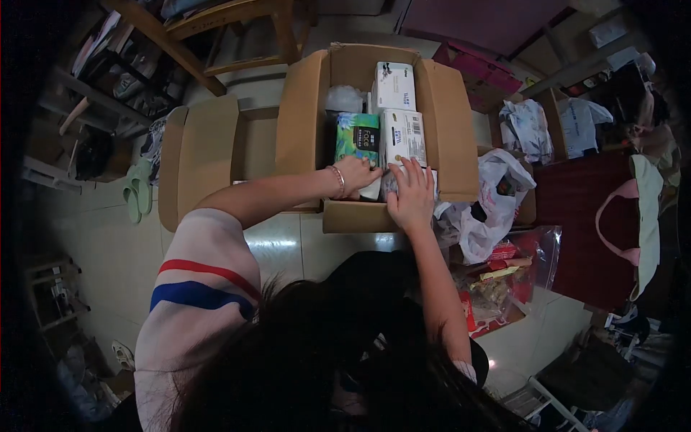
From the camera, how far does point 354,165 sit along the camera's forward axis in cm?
40.0

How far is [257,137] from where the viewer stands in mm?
605

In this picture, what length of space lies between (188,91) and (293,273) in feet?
2.625

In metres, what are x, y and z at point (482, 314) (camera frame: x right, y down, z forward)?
(0.352, 0.275, 0.510)

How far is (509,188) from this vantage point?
58.1 centimetres

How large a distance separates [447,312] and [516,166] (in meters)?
0.391

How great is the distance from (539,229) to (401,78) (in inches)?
20.79

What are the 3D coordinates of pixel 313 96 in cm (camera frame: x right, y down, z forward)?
(-8.6, -23.6, 38.3)

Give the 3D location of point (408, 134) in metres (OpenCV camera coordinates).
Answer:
(0.108, -0.176, 0.444)

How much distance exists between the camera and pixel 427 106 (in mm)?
435

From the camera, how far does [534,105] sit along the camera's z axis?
540 millimetres

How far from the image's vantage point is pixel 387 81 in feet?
1.449

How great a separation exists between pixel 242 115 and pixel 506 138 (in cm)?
87.6

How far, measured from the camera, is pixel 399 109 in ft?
1.457

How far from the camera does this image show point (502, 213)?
1.635 ft

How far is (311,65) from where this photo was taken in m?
0.389
